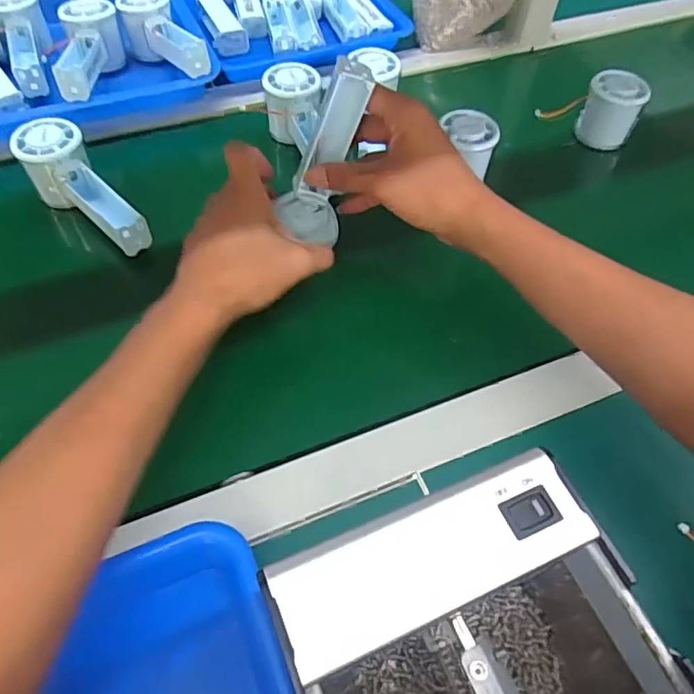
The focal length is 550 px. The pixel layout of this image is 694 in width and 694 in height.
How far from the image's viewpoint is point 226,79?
0.613 m

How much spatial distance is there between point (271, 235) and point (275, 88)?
237mm

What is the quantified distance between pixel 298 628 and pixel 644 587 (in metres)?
0.267

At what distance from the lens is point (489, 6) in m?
0.654

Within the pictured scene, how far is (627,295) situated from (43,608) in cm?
33.8

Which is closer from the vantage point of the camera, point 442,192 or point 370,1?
point 442,192

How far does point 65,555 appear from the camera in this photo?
0.820 feet

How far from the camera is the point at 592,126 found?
0.578 meters

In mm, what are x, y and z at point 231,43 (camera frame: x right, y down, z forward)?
(-134, -351, 639)

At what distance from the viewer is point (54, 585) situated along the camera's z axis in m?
0.244

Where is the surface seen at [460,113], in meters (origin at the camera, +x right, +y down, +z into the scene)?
(0.105, -0.218, 0.516)

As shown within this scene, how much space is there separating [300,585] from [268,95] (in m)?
0.483

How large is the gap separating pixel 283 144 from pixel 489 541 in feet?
1.612

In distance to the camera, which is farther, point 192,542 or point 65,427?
point 192,542

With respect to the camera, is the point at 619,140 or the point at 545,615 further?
the point at 619,140

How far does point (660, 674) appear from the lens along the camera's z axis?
0.633 feet

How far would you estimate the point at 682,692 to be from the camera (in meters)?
0.187

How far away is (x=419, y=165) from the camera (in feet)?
1.248

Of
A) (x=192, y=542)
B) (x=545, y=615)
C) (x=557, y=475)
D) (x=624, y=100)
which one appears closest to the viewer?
(x=557, y=475)

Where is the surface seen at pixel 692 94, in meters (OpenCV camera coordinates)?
(0.382, -0.279, 0.612)

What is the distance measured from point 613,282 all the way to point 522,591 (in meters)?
0.183

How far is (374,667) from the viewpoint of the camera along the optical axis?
0.261 m

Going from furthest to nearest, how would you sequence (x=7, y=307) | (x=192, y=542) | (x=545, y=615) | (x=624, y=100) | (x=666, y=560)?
(x=7, y=307), (x=624, y=100), (x=666, y=560), (x=192, y=542), (x=545, y=615)
